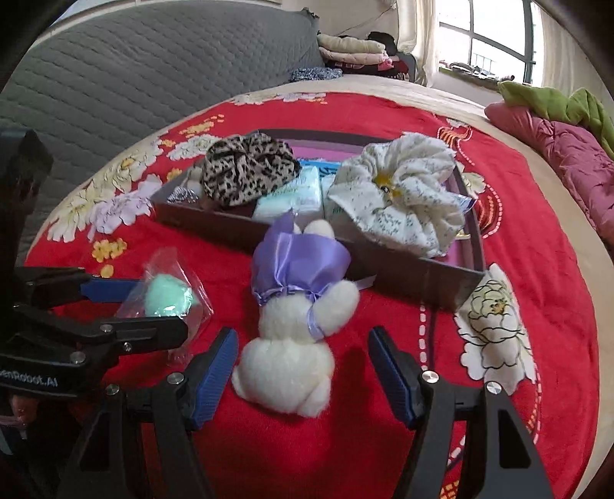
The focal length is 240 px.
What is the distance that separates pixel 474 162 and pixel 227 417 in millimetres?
446

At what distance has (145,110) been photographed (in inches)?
18.29

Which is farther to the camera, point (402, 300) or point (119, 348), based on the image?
point (402, 300)

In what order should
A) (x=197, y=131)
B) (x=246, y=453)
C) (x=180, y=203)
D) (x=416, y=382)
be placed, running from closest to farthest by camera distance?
(x=416, y=382) → (x=246, y=453) → (x=180, y=203) → (x=197, y=131)

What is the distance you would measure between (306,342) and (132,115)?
2.522 ft

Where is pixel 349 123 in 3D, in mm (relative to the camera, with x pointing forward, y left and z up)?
(391, -86, 284)

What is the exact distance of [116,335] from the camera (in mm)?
79

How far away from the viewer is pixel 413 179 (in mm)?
125

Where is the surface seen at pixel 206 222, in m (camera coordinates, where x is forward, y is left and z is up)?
(0.181, 0.081, 0.039)

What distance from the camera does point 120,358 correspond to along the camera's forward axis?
5.02 inches

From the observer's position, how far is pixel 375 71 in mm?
1225

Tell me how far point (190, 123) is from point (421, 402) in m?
0.66

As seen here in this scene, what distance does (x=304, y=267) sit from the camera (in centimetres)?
11.9

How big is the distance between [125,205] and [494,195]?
0.48m

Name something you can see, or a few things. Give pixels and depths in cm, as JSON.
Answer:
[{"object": "lilac satin dress", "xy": [304, 262], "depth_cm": 12.0}]

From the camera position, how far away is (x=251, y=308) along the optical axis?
15.4cm

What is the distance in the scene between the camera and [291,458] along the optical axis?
0.09m

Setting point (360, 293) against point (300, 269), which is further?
point (360, 293)
